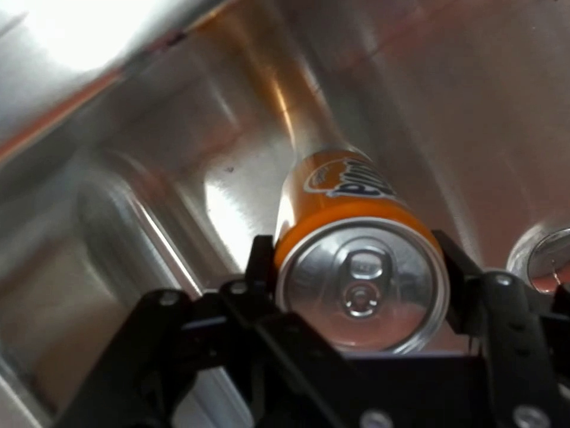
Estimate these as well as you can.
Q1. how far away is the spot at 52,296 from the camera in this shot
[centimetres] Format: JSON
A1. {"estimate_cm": 17.8}

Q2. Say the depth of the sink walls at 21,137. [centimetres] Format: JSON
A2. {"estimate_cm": 12.3}

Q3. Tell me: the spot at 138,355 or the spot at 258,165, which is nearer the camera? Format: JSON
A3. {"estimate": "spot at 138,355"}

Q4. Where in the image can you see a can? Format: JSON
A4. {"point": [359, 286]}

